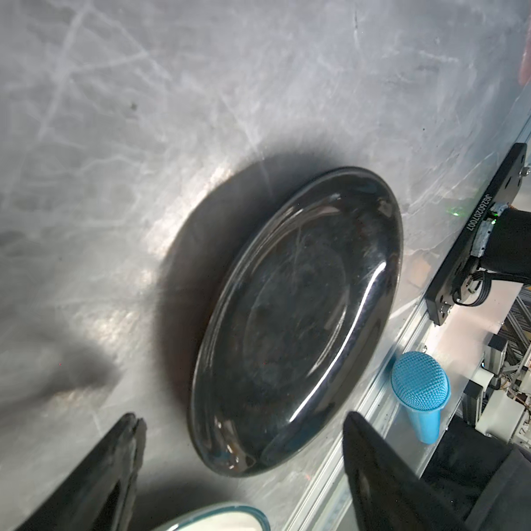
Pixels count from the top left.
What is the forward (approach-axis) distance from the jaw tips to the white serial number at [476, 219]? Round it.
23 centimeters

Looking at the image, does the white serial number at [476, 219] sit to the right of the end effector?
Yes

